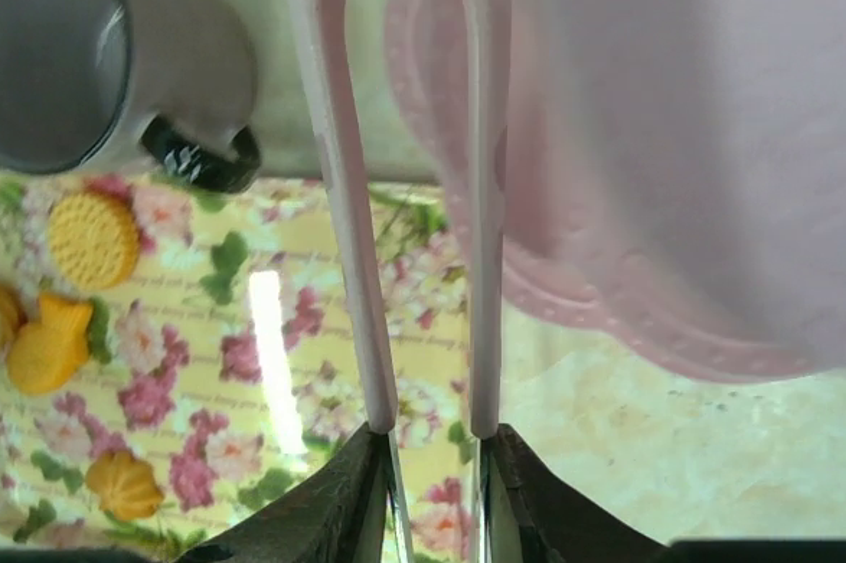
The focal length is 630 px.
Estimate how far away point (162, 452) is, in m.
0.341
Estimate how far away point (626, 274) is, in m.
0.254
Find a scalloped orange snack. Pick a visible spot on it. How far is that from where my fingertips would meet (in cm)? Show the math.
Where the fingertips would meet: at (440, 434), depth: about 14.9 cm
Scalloped orange snack: at (124, 485), depth: about 33.9 cm
Ahead = object depth - fingertip depth = 33.9 - 14.9 = 19.0 cm
Right of the fingertips: about -17.8 cm
Down from the fingertips: about 5.5 cm
Straight-line distance = sqrt(ahead^2 + right^2 + down^2) = sqrt(19.0^2 + (-17.8)^2 + 5.5^2) = 26.6 cm
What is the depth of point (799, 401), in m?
0.265
